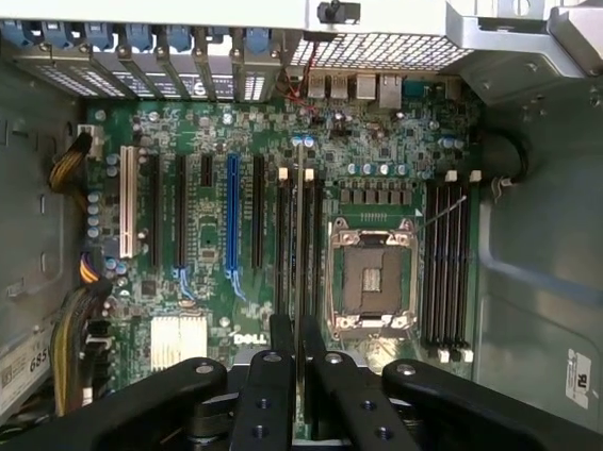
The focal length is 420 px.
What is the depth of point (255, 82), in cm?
26.7
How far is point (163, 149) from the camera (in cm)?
33.4
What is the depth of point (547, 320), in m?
0.272
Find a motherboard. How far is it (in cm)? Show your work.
Location: (329, 209)
Endpoints: (86, 240), (476, 226)
Size in the image = √((476 - 86)² + (240 - 226)²) = 390 px
Physical size ≈ 31.9 cm
Depth = focal length × physical size / size in the image = 420 × 31.9 / 390 = 34.4 cm
